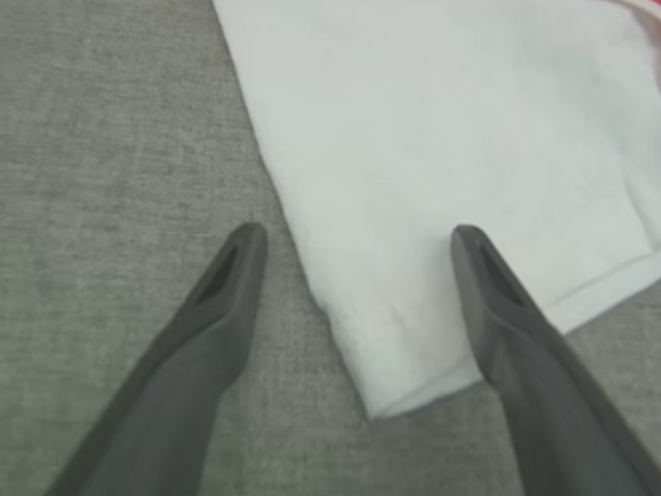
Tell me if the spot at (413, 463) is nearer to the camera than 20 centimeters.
Yes.

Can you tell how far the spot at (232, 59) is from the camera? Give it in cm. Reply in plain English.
Depth: 12.5 centimeters.

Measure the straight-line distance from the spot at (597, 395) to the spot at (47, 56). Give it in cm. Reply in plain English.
Around 13.8 centimeters, point to point.

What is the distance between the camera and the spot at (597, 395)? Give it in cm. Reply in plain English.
I'd say 6.5 centimeters.

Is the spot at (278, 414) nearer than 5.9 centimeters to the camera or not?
No.

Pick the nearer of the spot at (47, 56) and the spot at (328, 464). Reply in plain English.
Pretty sure it's the spot at (328, 464).

